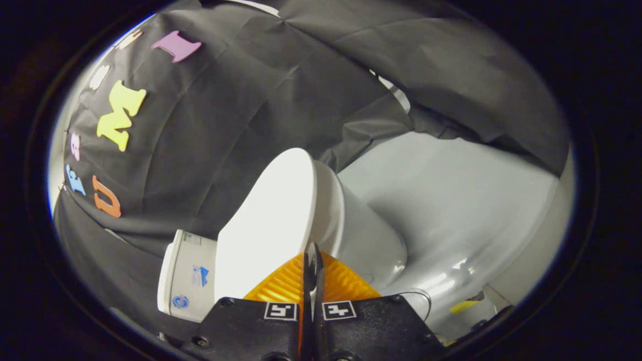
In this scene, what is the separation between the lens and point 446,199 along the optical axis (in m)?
0.472

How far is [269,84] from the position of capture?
695mm

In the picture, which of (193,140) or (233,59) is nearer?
(233,59)

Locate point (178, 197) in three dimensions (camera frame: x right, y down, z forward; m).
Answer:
(-0.846, 0.109, 0.802)

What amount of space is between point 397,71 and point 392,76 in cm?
4.8

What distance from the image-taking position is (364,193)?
0.779 m

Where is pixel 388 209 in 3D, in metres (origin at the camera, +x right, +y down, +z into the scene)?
(0.255, 0.123, 0.630)

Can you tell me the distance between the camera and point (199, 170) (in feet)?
2.593

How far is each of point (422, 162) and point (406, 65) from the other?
0.434 meters

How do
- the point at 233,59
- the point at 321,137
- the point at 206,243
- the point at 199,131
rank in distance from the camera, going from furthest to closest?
the point at 321,137
the point at 199,131
the point at 233,59
the point at 206,243

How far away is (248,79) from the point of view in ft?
2.106

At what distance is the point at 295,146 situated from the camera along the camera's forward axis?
0.938 metres

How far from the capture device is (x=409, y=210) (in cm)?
55.7

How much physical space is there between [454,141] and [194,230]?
1.600 metres

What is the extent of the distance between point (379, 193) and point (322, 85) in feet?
2.045

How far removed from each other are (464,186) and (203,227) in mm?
1442

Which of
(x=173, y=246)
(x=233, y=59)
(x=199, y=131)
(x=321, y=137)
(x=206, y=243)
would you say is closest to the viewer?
(x=173, y=246)

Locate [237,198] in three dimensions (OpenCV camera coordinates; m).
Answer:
(-0.505, 0.121, 0.985)

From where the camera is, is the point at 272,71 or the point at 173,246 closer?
the point at 173,246

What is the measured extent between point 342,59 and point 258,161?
73.5cm

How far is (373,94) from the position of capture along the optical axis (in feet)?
2.513

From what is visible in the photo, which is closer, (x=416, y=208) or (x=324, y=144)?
(x=416, y=208)

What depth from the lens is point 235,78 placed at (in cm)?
61.6
